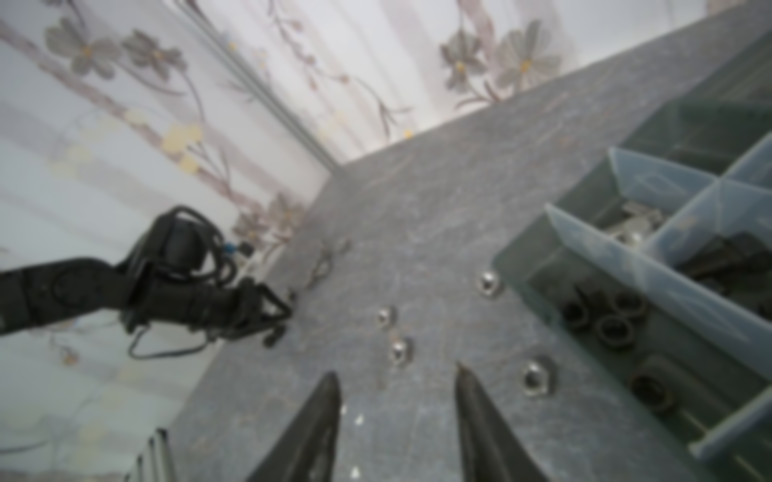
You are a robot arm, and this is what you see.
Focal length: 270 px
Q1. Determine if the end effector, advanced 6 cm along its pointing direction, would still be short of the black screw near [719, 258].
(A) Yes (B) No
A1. (A)

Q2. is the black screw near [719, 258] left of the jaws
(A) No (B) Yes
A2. (A)

